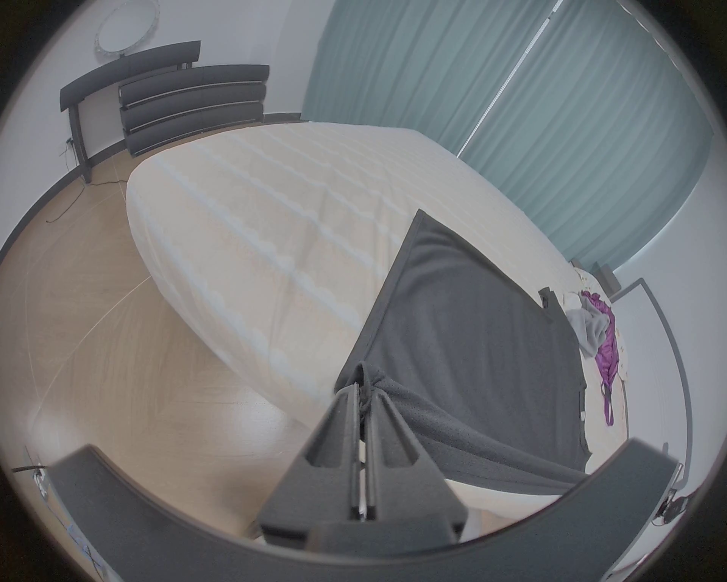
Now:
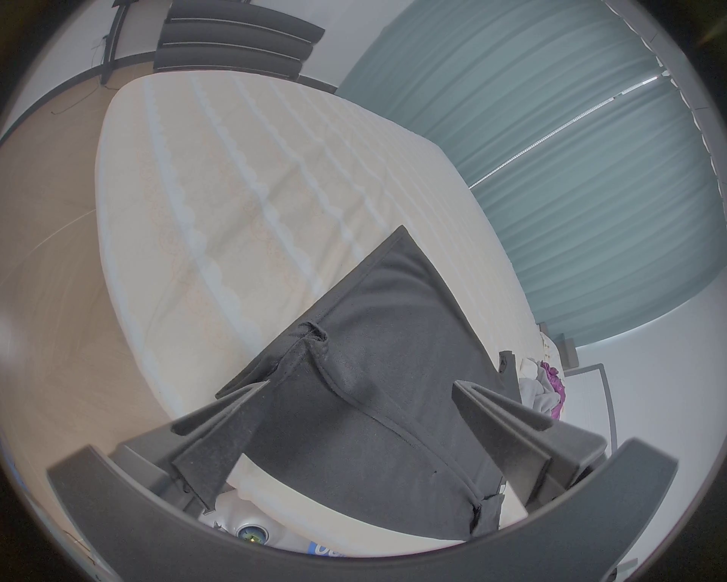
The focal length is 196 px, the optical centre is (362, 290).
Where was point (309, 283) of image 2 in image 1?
[374, 270]
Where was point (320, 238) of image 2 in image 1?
[367, 237]
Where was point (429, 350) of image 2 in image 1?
[477, 298]
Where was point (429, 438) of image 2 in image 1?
[502, 367]
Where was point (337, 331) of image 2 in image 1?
[406, 297]
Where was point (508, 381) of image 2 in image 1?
[555, 314]
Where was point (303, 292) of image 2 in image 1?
[372, 277]
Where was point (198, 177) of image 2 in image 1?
[260, 218]
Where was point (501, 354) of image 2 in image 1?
[540, 292]
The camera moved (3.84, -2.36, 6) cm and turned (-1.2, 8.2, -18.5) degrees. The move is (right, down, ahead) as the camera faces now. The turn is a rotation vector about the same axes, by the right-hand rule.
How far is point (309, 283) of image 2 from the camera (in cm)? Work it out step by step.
Same point in image 1: (374, 270)
Lens distortion: small
Without the rotation = (374, 270) rotated by (1.2, -8.2, 18.5) degrees = (353, 266)
Disparity in x = 353 − 309 = 44 px
Pixels from centre = 353 − 362 = -9 px
Depth = (focal length × move right − pixels from centre × move ahead) / disparity = (196 × 3.84 − (-9) × 6) / 44 = (752.64 − (-54)) / 44 = 806.64 / 44 = 18.3 cm
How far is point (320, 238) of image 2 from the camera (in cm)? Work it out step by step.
Same point in image 1: (367, 237)
Lens distortion: small
Without the rotation = (367, 237) rotated by (1.2, -8.2, 18.5) degrees = (357, 232)
Disparity in x = 357 − 320 = 37 px
Pixels from centre = 357 − 362 = -5 px
Depth = (focal length × move right − pixels from centre × move ahead) / disparity = (196 × 3.84 − (-5) × 6) / 37 = (752.64 − (-30)) / 37 = 782.64 / 37 = 21.2 cm
